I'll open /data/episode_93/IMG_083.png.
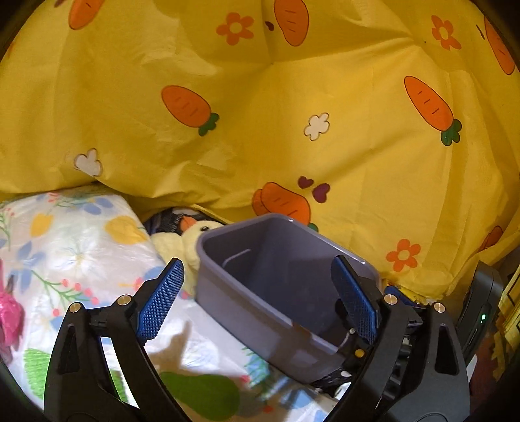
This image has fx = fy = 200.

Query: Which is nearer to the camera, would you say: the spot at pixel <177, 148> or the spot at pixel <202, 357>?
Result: The spot at pixel <202, 357>
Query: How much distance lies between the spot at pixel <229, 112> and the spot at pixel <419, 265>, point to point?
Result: Approx. 59.5 cm
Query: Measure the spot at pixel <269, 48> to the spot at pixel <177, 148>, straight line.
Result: Approx. 34.5 cm
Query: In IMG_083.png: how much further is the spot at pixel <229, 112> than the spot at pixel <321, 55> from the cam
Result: Approx. 11.9 cm
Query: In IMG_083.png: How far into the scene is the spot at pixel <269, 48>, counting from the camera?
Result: Approx. 37.7 cm
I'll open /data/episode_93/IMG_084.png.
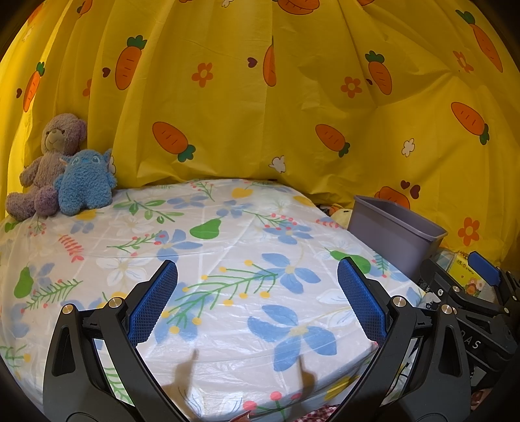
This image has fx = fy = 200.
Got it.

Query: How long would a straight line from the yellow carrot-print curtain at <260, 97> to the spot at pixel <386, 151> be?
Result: Approx. 49.9 cm
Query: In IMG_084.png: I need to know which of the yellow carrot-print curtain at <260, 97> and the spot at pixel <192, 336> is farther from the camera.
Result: The yellow carrot-print curtain at <260, 97>
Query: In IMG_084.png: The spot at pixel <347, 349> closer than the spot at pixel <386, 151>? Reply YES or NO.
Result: YES
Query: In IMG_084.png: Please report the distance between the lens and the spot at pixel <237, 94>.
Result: Approx. 48.5 cm
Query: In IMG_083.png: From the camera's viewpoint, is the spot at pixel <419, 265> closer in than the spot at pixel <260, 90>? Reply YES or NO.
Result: YES
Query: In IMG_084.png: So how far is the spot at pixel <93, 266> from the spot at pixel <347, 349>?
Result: Approx. 38.5 cm
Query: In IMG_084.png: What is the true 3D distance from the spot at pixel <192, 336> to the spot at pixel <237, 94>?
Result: Approx. 54.9 cm
